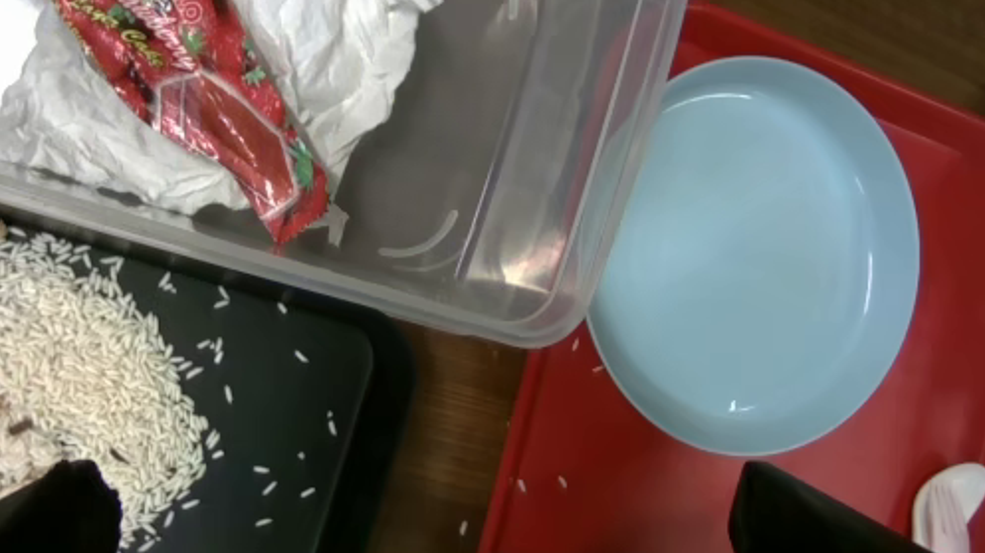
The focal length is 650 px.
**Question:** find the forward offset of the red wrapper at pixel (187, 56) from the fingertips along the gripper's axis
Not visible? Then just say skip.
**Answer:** Around 16.1 centimetres forward.

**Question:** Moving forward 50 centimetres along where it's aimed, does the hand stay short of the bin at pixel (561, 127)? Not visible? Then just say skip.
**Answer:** no

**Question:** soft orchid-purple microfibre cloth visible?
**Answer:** no

